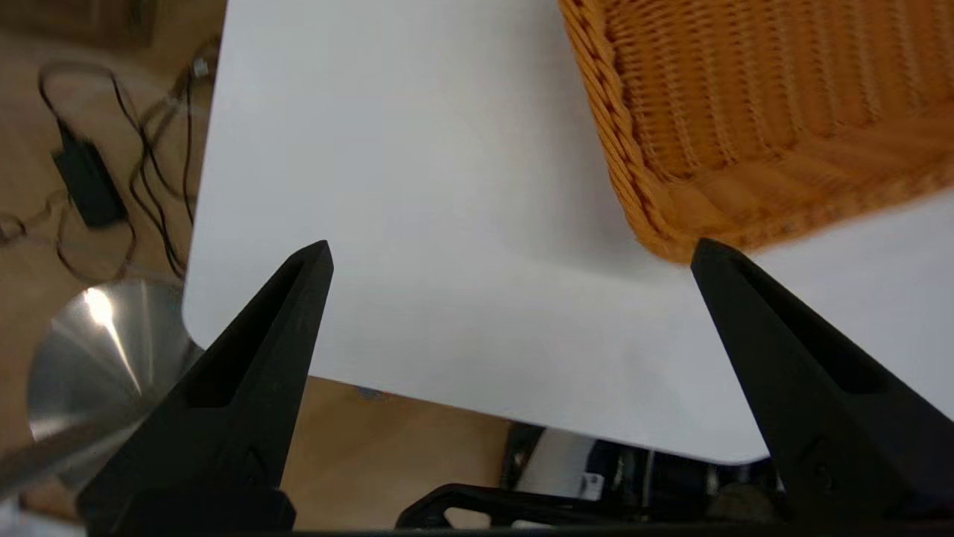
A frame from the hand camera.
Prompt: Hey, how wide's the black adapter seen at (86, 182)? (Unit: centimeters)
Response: That'd be about 9.6 cm.

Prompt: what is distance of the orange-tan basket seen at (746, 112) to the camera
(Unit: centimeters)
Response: It's 30.6 cm away.

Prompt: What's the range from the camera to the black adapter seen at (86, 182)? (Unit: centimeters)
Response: The depth is 106.0 cm.

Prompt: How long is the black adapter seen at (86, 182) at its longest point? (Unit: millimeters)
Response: I'd put the black adapter seen at (86, 182) at 261 mm.

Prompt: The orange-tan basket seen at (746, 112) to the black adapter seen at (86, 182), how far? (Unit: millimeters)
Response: Looks like 1301 mm.

